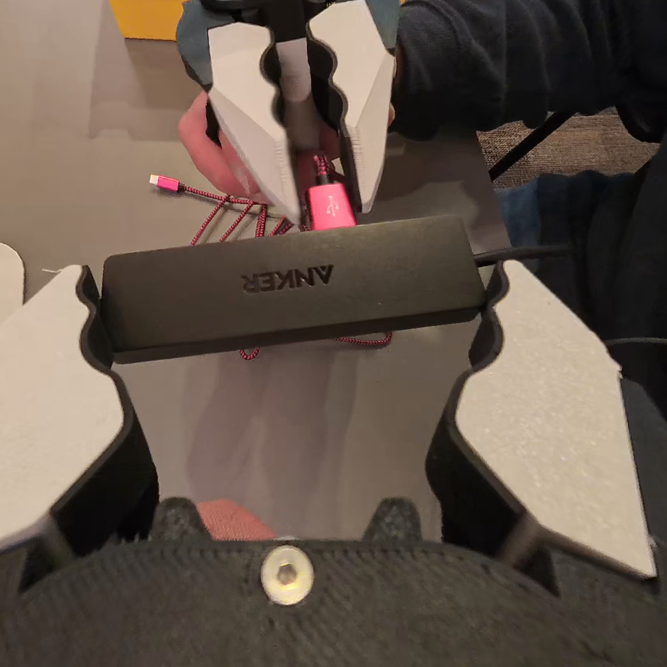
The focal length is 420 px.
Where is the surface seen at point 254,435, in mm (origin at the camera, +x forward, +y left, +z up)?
(312, 60, -72)

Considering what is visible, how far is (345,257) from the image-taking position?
0.395ft

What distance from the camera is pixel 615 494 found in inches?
2.71

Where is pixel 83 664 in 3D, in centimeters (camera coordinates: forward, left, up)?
(4.4, 2.6, -3.3)

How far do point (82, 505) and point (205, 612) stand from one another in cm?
2.7

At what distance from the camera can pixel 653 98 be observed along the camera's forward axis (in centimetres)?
37.2

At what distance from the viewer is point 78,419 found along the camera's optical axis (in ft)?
0.230

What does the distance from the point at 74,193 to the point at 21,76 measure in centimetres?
13.5

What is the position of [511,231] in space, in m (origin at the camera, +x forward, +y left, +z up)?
(0.460, -0.187, 0.113)

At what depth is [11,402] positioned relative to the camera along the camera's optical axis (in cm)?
7.1

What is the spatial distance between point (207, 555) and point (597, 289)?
40.7 centimetres

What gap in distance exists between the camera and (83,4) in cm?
35.8

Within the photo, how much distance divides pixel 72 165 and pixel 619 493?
0.403 metres

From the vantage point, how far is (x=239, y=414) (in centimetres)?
31.2

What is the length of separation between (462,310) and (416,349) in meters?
0.235

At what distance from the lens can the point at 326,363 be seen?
335 millimetres

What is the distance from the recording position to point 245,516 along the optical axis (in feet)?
0.983
